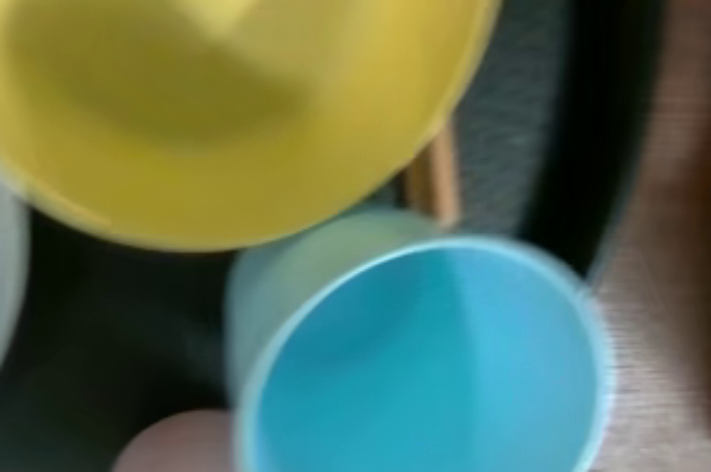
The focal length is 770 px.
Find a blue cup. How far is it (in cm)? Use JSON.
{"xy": [421, 359], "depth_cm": 21.6}
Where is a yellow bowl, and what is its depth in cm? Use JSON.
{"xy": [201, 20], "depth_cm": 19.7}
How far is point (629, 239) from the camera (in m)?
0.248
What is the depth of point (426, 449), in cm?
19.4
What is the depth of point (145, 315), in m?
0.223
